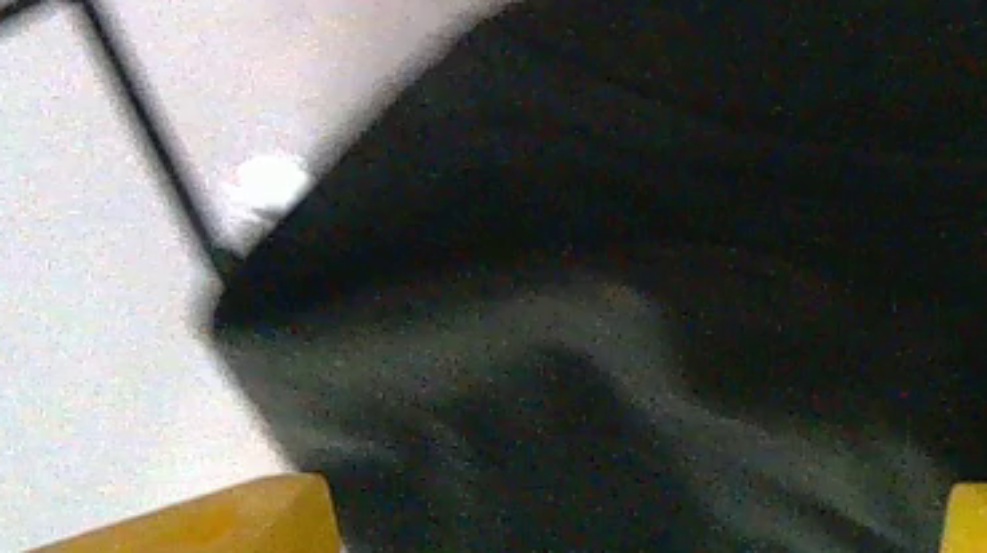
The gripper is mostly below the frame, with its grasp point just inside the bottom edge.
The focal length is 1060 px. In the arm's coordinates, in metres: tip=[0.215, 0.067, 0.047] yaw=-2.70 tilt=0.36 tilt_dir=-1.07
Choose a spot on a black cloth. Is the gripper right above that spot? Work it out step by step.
Black cloth: at (744, 247)
Where the gripper would land: (642, 416)
Offset right in the picture ~ 0.012 m
Offset up in the picture ~ 0.020 m
Picture right, in the arm's axes = (cos(yaw), sin(yaw)) = (cos(-2.70), sin(-2.70)) = (-0.904, -0.427)
Picture up, in the arm's axes = (-sin(yaw), cos(yaw)) = (0.427, -0.904)
Move = offset right * picture right + offset up * picture up = 0.012 * (-0.904, -0.427) + 0.020 * (0.427, -0.904) = (-0.002, -0.023) m
New position = tip + move = (0.215, 0.067) + (-0.002, -0.023) = (0.213, 0.044) m
Distance to move = sqrt((-0.002)**2 + (-0.023)**2) = 0.023 m
Lined up (within 0.02 m)? 0.023 >= 0.02, so no
